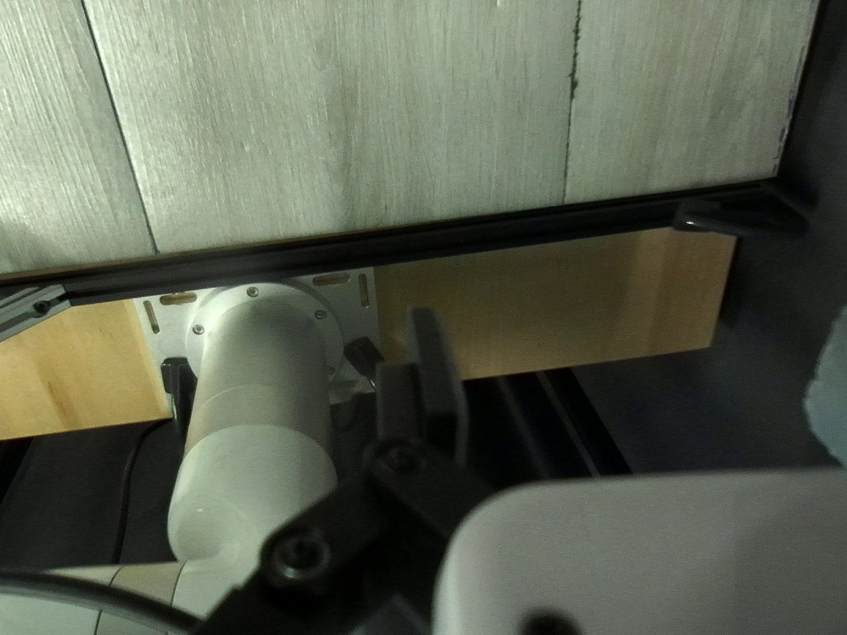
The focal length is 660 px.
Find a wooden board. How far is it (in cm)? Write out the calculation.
Location: (567, 306)
Edge pixels: (381, 329), (725, 283)
Size in the image = sqrt((725 - 381)**2 + (329 - 283)**2) = 347 px
Real size ~ 28.6 cm
Depth = focal length * real size / size in the image = 660 * 28.6 / 347 = 54.4 cm
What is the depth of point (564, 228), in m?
0.487
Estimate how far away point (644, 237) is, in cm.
51.0
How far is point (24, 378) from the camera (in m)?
0.541
